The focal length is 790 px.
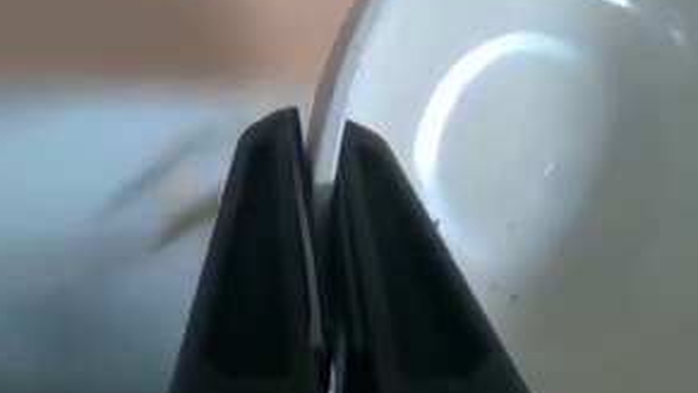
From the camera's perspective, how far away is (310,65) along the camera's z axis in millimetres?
269

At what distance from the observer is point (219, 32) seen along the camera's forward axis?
9.62 inches

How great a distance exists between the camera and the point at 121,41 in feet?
0.726

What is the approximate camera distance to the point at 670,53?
183mm

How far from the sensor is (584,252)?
18.6 cm

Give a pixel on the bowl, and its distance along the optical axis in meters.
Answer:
[689, 171], 0.185 meters

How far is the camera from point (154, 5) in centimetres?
23.2
